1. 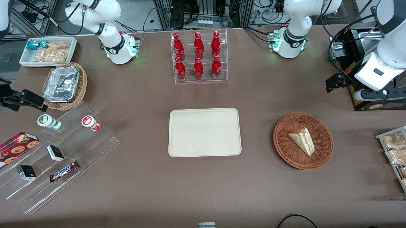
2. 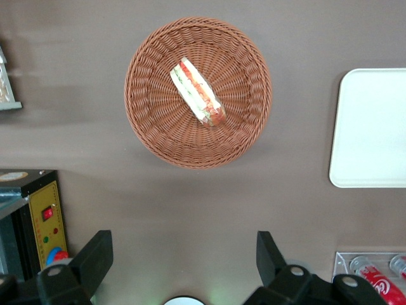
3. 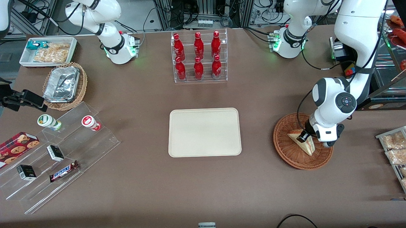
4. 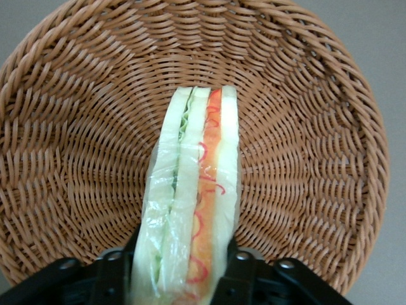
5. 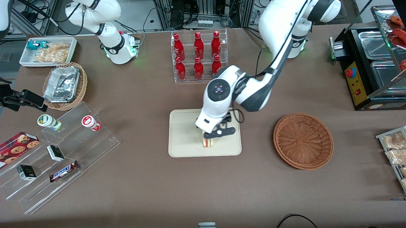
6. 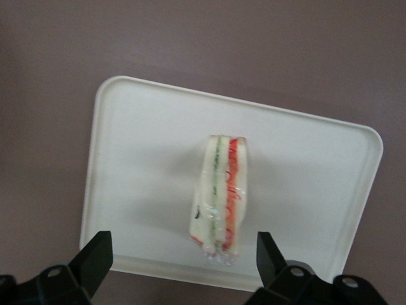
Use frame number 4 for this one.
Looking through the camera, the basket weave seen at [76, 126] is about 21 centimeters away.
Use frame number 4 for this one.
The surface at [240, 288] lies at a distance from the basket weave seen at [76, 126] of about 19 centimeters.
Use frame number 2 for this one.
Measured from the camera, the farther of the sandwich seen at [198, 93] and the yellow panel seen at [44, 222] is the yellow panel.
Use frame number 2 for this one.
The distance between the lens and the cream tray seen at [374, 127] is 55 centimeters.
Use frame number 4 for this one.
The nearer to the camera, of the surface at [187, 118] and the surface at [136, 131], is the surface at [187, 118].
